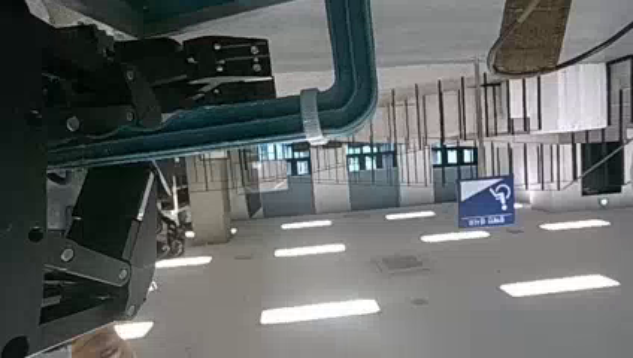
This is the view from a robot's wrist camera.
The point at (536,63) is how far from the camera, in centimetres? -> 144.5 centimetres
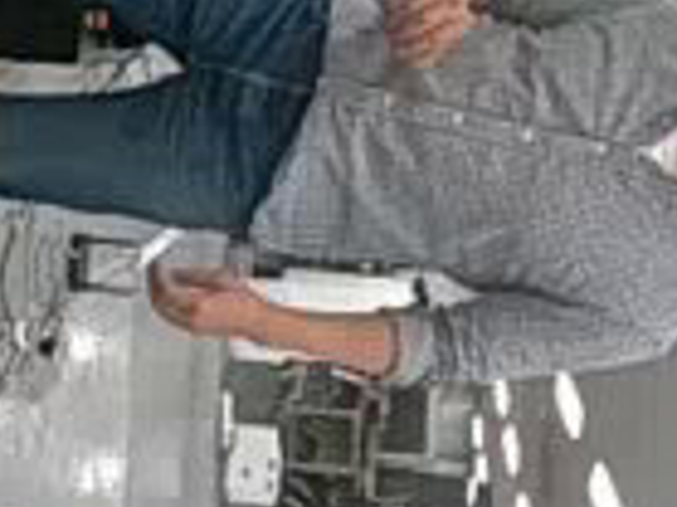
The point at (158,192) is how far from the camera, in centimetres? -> 137.0 centimetres
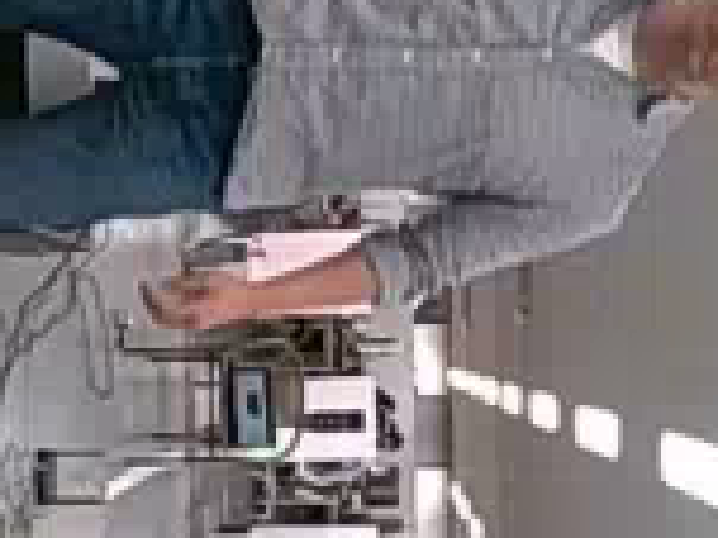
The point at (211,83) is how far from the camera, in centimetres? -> 141.2 centimetres
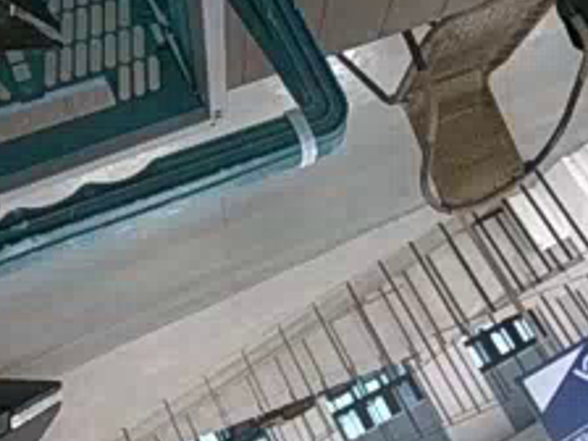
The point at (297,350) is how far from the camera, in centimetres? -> 459.4 centimetres
